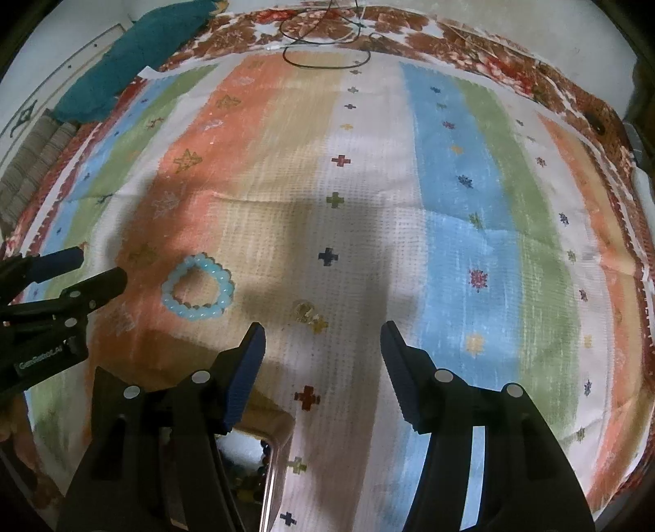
* **the point at (427, 73) z distance from camera:** 34.7 cm
* **the point at (405, 450) z distance from camera:** 14.5 cm
* **the point at (283, 99) z distance from camera:** 29.8 cm
* **the point at (351, 133) z distance from camera:** 26.5 cm
* **the point at (138, 303) z distance from camera:** 18.7 cm
* **the point at (148, 176) z distance from camera:** 24.8 cm
